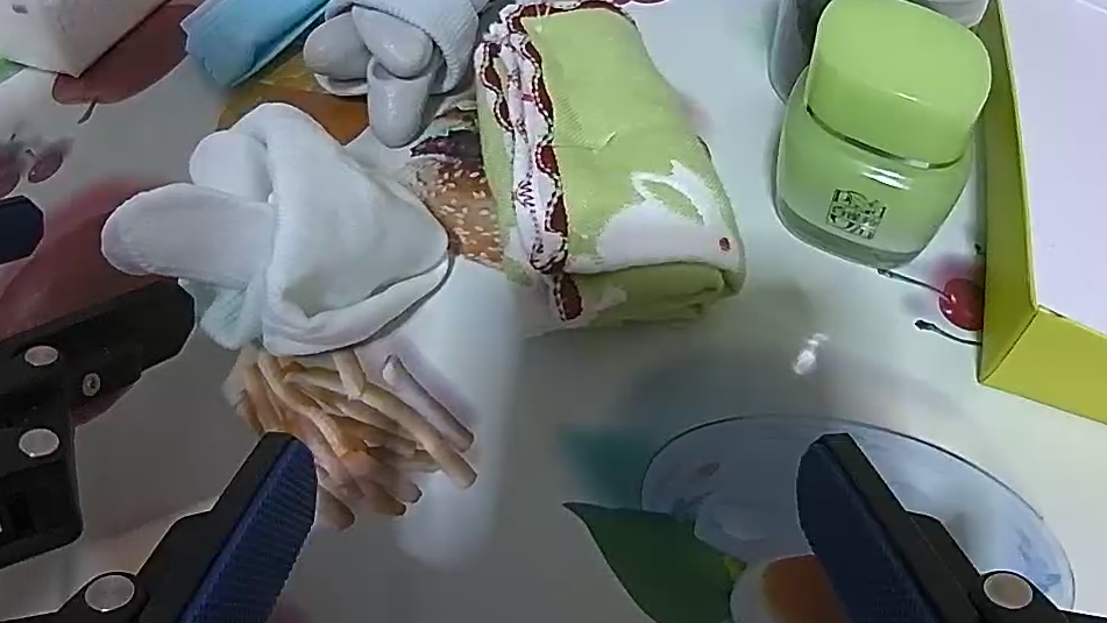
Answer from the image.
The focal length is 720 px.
Which direction, left or right, should a viewer glance to move from the green jar over to the grey gloves in this picture?
Left.
To line the green jar up horizontally with the grey gloves in the image, which way should it not slide, left or right?
Right.
Starting a slow downward pan at the top of the picture, which would a viewer see before the other: the green jar or the grey gloves?
The grey gloves.
